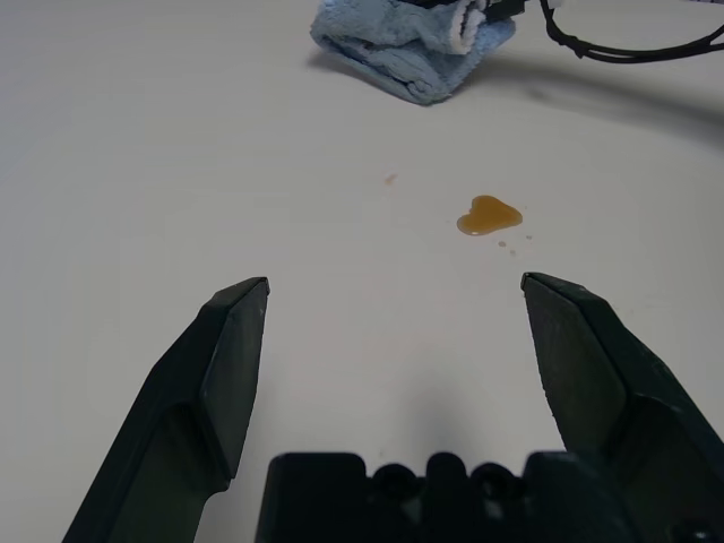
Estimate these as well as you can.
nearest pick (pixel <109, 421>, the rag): pixel <109, 421>
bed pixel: not in the image
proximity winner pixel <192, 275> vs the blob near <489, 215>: pixel <192, 275>
